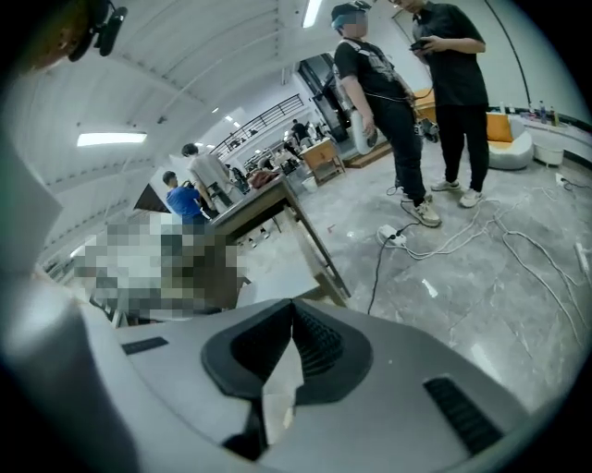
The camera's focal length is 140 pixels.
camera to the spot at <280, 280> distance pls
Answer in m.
0.882 m.
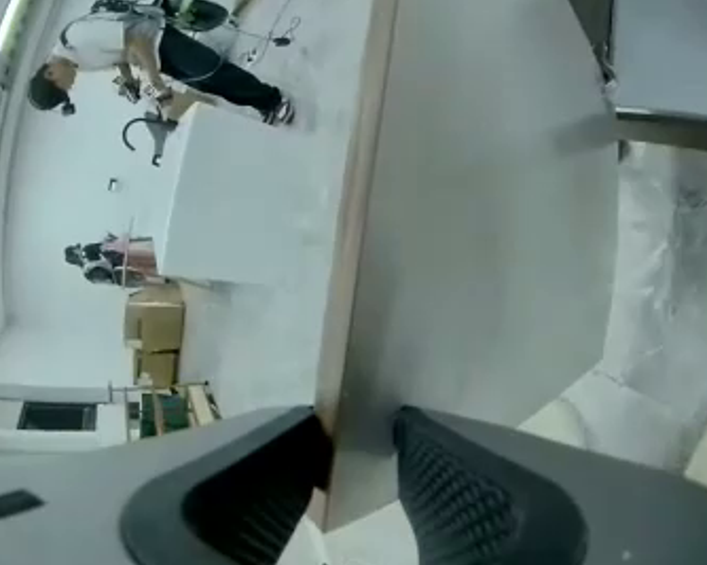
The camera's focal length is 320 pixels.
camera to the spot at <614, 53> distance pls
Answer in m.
0.333 m.
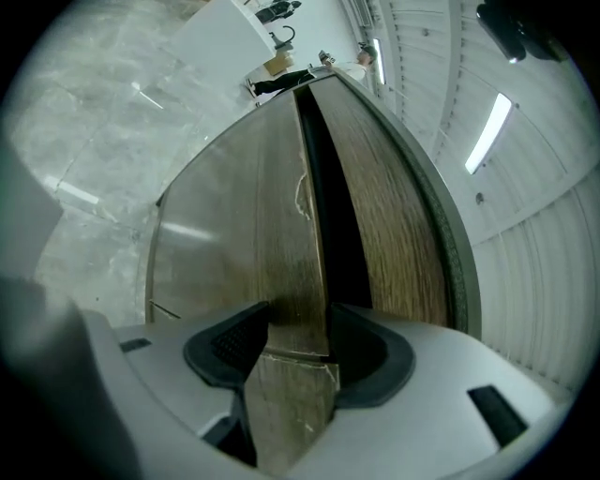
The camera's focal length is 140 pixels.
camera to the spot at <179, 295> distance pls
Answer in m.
0.155 m.
